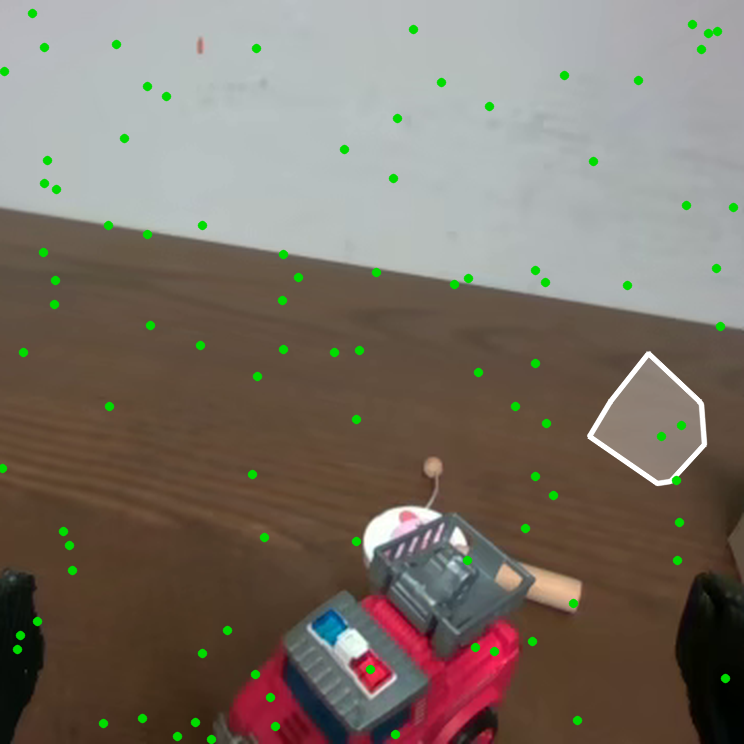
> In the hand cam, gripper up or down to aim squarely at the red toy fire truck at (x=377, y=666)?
It's down.
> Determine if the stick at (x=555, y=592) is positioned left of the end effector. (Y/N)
N.
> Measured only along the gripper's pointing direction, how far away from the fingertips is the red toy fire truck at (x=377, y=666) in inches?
3 inches more.
